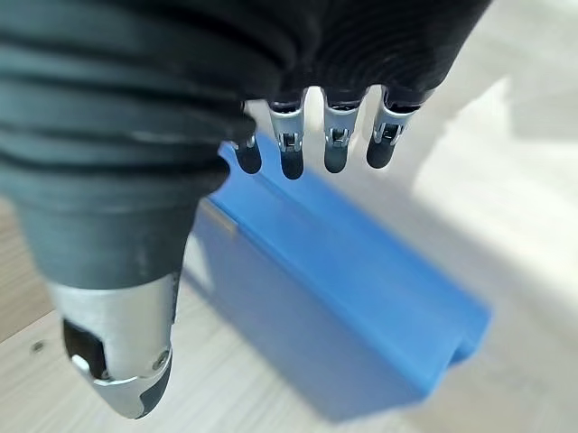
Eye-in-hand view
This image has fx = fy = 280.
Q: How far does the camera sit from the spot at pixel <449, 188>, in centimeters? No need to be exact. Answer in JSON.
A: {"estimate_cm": 20}
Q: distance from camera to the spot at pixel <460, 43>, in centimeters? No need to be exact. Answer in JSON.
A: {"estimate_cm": 6}
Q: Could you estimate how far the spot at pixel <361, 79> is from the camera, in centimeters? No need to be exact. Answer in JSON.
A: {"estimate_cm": 7}
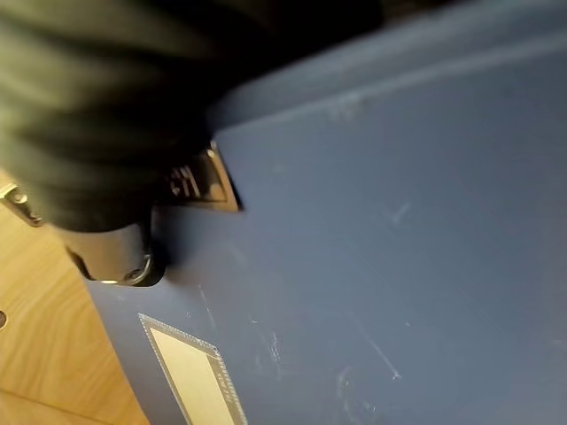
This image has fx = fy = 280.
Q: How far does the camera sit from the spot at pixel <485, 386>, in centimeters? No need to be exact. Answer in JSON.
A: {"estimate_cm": 7}
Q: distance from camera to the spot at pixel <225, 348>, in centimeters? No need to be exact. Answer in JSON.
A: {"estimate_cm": 12}
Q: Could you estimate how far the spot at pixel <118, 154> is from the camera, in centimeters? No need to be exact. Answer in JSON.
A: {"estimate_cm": 9}
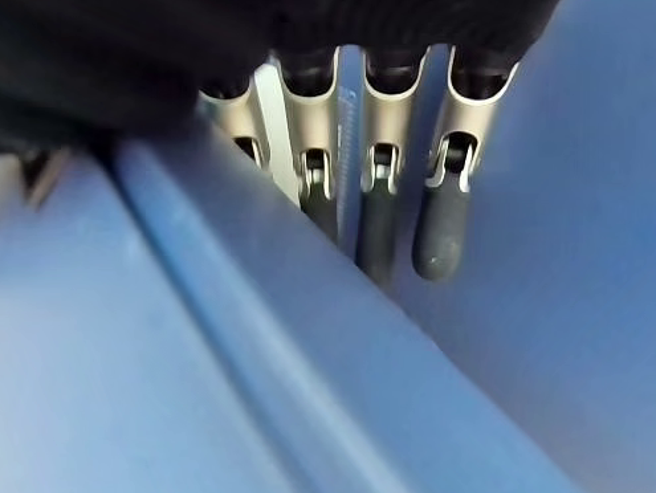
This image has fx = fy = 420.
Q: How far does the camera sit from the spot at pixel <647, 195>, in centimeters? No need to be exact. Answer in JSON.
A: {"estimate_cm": 13}
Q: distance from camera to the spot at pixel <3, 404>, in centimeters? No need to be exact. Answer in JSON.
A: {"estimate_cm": 6}
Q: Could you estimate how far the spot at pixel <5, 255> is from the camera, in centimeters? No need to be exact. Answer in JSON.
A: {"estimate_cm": 10}
